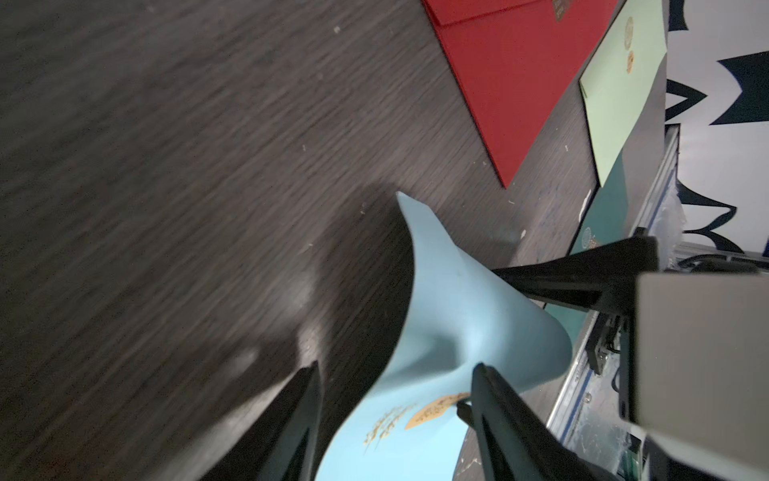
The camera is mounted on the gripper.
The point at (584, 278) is 0.051 m above the table.
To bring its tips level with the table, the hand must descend 0.025 m.
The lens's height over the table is 0.092 m.
